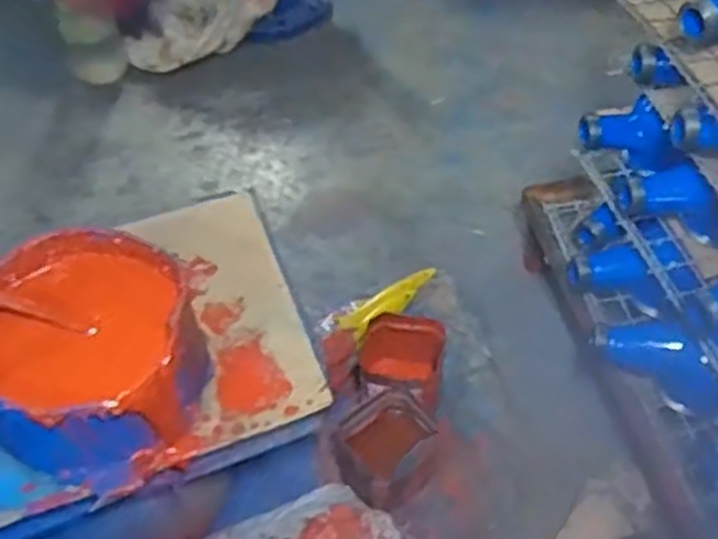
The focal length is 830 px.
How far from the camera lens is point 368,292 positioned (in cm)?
103.7

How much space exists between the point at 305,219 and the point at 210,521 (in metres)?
0.416

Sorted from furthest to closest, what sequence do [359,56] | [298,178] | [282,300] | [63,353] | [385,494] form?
1. [359,56]
2. [298,178]
3. [385,494]
4. [282,300]
5. [63,353]

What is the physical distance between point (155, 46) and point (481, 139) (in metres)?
0.513

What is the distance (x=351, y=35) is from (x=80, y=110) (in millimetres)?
418

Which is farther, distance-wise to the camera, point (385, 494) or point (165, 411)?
point (385, 494)

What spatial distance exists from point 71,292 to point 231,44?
69.2 centimetres

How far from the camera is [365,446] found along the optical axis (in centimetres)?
85.0

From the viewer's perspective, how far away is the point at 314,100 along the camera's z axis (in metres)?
1.275

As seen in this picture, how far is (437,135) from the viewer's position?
1.196 meters

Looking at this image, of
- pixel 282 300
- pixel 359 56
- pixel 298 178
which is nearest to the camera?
pixel 282 300

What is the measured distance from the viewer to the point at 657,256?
82.1 cm

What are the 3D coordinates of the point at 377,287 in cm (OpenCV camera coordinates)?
(2.6, 2.1, 103.7)

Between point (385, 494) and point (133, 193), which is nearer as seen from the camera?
point (385, 494)

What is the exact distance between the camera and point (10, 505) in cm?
65.0

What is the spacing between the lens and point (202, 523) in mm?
845

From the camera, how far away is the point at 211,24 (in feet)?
4.056

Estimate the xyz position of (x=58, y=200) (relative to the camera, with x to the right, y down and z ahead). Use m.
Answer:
(-0.374, -0.091, 1.134)

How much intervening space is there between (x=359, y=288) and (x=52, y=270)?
42.5cm

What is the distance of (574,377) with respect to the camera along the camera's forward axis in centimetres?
101.4

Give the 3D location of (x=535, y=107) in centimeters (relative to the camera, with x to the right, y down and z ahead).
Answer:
(27.0, -24.7, 122.6)

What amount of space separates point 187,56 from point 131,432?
76.4 cm

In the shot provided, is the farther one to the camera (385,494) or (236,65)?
(236,65)
